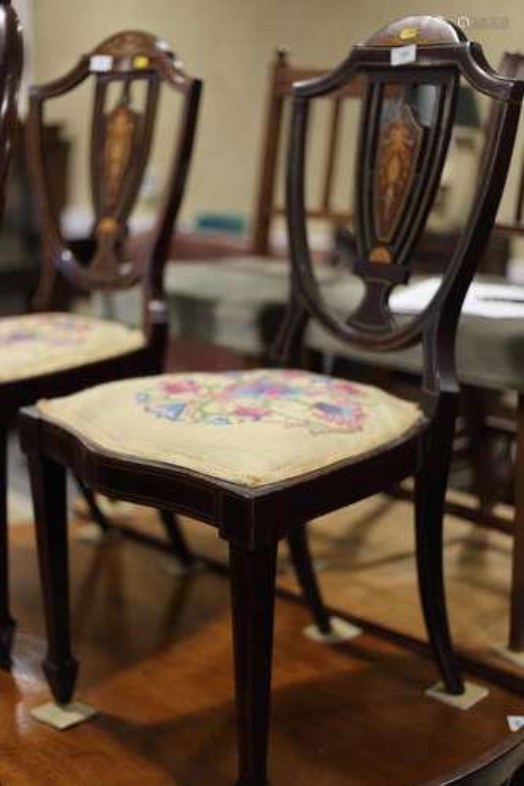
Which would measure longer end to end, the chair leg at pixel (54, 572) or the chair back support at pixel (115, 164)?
It'd be the chair back support.
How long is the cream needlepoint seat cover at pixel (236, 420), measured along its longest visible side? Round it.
Approximately 0.5 meters.
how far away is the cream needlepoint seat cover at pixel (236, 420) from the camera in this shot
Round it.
Maybe 2.2 meters.
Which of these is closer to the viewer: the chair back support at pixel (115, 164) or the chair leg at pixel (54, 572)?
The chair leg is the nearer one.
